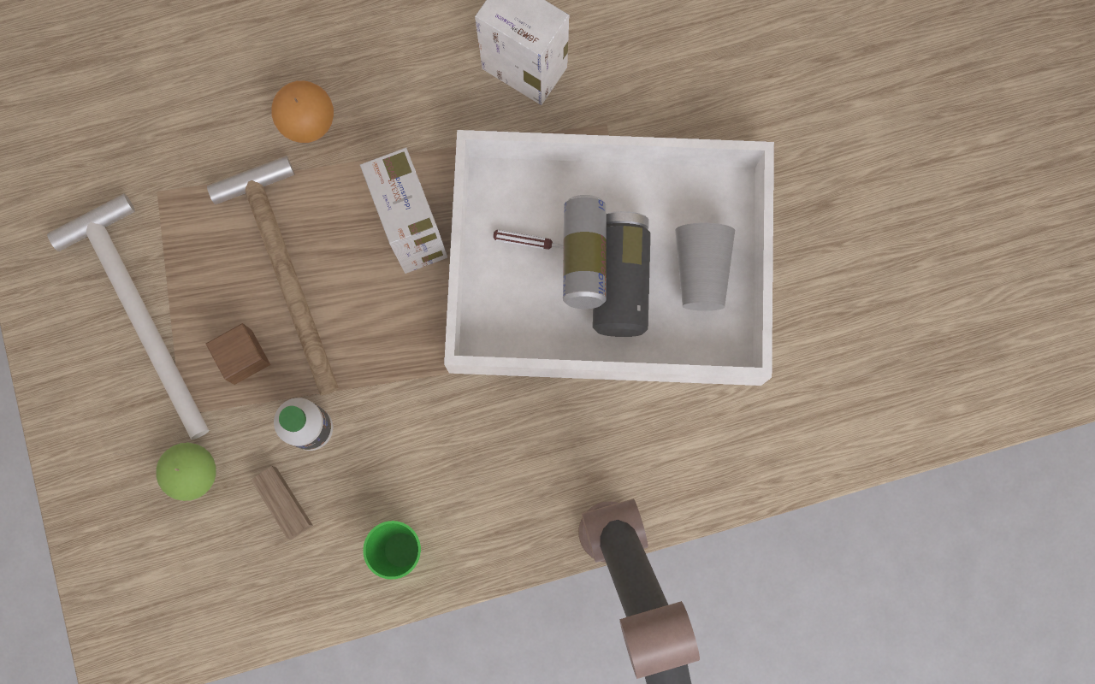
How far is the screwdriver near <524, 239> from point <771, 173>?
around 32 centimeters
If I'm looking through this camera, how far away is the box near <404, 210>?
around 143 centimeters
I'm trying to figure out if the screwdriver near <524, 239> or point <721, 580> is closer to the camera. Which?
the screwdriver near <524, 239>
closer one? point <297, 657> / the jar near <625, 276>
the jar near <625, 276>
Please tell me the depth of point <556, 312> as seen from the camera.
around 157 centimeters
